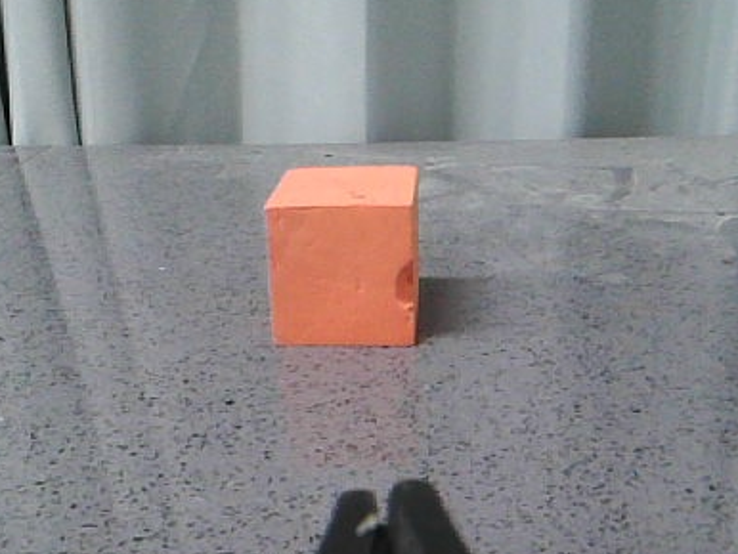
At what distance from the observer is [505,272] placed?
467 mm

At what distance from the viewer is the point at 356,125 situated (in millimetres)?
735

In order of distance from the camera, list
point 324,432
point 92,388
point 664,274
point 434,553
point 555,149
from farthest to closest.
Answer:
point 555,149
point 664,274
point 92,388
point 324,432
point 434,553

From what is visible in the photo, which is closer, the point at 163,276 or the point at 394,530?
the point at 394,530

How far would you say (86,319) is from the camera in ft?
1.406

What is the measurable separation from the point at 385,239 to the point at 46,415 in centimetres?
14.3

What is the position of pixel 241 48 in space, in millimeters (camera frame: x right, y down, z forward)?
(-97, -174, 727)

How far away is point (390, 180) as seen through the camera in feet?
1.327

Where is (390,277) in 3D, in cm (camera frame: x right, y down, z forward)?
(0.9, 0.0, 38.0)

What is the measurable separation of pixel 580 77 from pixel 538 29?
0.048 meters

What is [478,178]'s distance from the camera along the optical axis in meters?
0.624

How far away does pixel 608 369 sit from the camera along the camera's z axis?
0.365 meters

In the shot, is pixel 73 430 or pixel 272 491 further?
pixel 73 430

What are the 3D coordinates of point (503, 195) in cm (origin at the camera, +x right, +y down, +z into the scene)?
(8.4, -5.1, 58.9)

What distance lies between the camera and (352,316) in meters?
0.388

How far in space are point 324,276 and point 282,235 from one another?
2.4 centimetres

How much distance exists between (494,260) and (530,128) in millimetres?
274

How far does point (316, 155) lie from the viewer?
2.293 feet

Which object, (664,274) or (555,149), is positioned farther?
(555,149)

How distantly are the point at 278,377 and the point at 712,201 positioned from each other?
32.0 centimetres

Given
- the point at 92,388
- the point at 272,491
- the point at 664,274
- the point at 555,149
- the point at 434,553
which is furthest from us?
the point at 555,149

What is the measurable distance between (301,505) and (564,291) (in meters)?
0.200

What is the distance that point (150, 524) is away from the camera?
28.1cm
